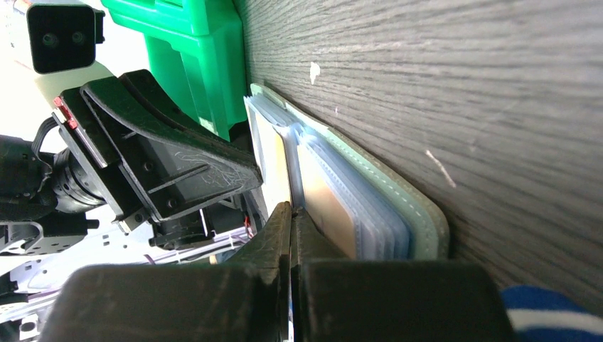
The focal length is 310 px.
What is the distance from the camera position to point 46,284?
0.425 m

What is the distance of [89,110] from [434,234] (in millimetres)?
207

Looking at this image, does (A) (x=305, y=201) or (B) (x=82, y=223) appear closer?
(A) (x=305, y=201)

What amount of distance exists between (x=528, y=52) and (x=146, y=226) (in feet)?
1.634

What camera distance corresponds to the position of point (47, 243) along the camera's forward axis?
10.61 inches

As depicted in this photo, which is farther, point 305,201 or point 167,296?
point 305,201

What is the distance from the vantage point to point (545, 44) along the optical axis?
0.122 ft

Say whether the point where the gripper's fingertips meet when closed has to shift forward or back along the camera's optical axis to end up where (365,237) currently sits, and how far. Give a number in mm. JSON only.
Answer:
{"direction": "back", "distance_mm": 69}

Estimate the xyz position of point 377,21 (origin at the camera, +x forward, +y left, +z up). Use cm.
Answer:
(6.8, -1.8, 3.4)

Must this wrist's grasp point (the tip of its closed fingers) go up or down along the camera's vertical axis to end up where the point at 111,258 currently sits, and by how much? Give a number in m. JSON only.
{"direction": "down", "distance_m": 0.103}

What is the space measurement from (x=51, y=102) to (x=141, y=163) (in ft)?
0.203

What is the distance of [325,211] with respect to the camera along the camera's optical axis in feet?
0.375

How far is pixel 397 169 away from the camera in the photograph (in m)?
0.076

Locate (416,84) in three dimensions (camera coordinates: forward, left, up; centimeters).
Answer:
(6.1, -2.4, 1.8)

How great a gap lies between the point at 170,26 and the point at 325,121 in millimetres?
123

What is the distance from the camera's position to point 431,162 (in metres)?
0.062

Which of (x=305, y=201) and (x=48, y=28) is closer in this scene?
(x=305, y=201)

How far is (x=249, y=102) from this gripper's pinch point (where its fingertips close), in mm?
70

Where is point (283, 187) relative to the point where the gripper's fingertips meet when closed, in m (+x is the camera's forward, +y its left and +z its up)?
(0.014, 0.005, 0.012)

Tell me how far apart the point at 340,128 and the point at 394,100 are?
1.27 inches

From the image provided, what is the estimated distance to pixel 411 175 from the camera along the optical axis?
70mm

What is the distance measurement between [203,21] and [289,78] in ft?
0.232

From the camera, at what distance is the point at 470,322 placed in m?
0.030

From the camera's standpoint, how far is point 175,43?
0.610 ft

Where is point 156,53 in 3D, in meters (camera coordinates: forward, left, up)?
(0.323, 0.150, 0.128)

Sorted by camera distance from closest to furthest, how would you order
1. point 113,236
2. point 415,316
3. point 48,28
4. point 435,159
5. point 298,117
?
point 415,316
point 435,159
point 298,117
point 48,28
point 113,236

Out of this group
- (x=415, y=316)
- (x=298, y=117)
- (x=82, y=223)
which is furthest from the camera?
(x=82, y=223)
